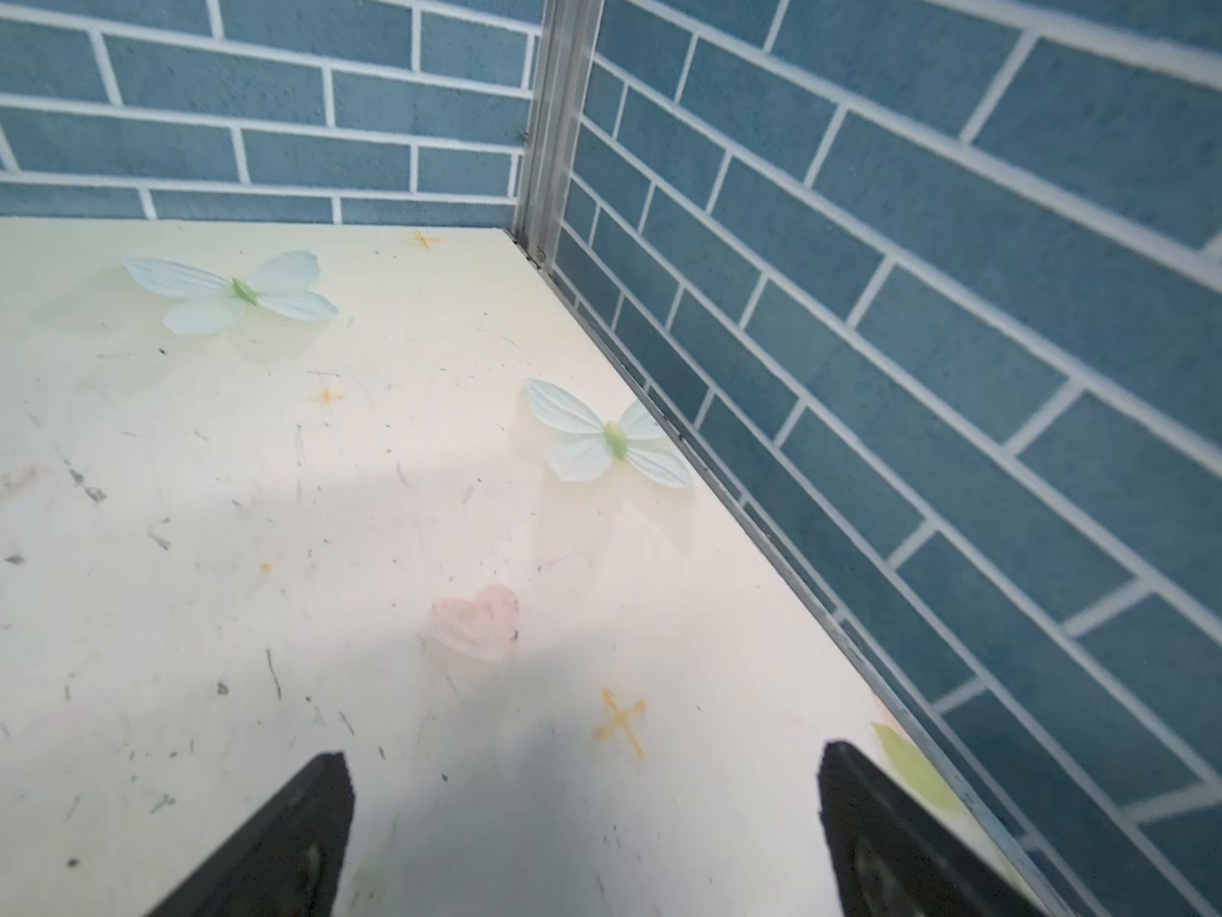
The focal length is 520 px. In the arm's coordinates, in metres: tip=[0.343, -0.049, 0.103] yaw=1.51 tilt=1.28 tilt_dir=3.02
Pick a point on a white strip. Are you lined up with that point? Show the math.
White strip: at (1071, 391)
Spot straight below the gripper: (506, 887)
Offset right in the image ≈ 0.206 m
Offset up in the image ≈ 0.146 m
Image right, in the arm's axes = (cos(yaw), sin(yaw)) = (cos(1.51), sin(1.51)) = (0.061, 0.998)
Image up, in the arm's axes = (-sin(yaw), cos(yaw)) = (-0.998, 0.061)
Move = offset right × image right + offset up × image up = 0.206 × (0.061, 0.998) + 0.146 × (-0.998, 0.061) = (-0.133, 0.214) m
Target = tip + move = (0.343, -0.049) + (-0.133, 0.214) = (0.210, 0.165) m
Distance to move = √((-0.133)² + 0.214²) = 0.252 m
Lined up (within 0.02 m)? 0.252 ≥ 0.02, so no
